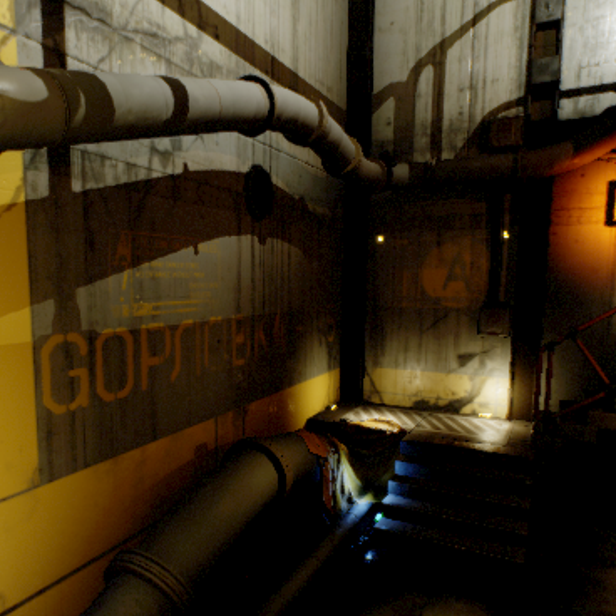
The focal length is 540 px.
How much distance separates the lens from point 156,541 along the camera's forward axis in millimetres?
4963

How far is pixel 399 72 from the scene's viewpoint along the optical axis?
11.6 meters

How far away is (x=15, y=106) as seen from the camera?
10.5ft

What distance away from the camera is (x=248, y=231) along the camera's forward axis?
27.0 ft

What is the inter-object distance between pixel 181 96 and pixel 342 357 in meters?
8.14

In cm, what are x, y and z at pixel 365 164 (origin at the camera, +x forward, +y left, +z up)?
(930, -89, 233)

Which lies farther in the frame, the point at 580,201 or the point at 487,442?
the point at 580,201

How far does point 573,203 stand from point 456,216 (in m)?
1.99

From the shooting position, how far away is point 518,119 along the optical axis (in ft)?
34.7

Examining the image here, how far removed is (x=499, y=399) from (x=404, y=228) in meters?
3.95

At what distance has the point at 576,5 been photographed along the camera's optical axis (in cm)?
1035

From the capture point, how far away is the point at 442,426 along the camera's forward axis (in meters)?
10.2

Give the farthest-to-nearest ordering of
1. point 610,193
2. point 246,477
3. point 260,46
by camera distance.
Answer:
point 610,193, point 260,46, point 246,477

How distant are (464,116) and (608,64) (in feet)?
7.66

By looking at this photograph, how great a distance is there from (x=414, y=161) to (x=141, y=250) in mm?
7185

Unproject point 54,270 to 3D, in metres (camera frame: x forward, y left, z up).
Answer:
(4.88, 2.42, 0.35)

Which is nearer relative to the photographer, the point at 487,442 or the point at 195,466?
the point at 195,466

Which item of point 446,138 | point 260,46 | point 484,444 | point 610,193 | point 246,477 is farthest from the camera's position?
point 446,138

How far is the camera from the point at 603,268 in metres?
10.3

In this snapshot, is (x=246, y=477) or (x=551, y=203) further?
(x=551, y=203)

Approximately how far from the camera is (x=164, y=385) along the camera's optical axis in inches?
253

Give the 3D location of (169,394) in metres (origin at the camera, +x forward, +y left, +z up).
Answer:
(6.52, 1.76, -1.10)

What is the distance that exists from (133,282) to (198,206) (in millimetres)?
1609
